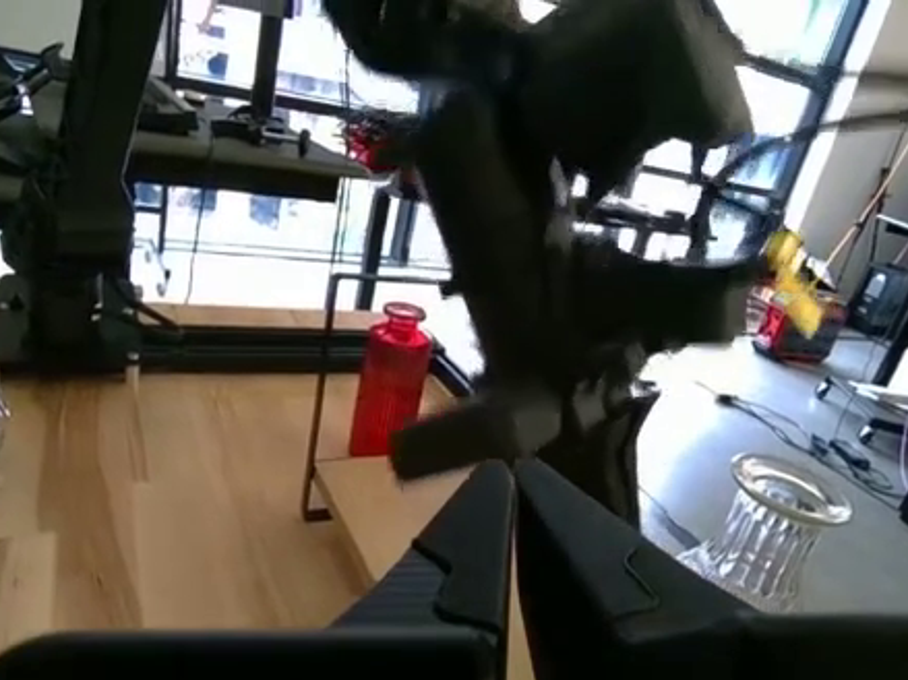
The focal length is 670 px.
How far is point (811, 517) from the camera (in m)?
0.275
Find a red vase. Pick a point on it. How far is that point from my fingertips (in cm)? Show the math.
Where the fingertips would meet: at (515, 487), depth ~ 10.9 cm
Red vase: at (391, 383), depth ~ 53.9 cm
Ahead = object depth - fingertip depth = 53.9 - 10.9 = 43.0 cm
Right of the fingertips ~ -5.7 cm
Down from the fingertips ~ -1.0 cm
Total distance = sqrt(ahead**2 + right**2 + down**2) = sqrt(43.0**2 + (-5.7)**2 + (-1.0)**2) = 43.4 cm
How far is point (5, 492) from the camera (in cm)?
43.8
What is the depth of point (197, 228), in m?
3.352
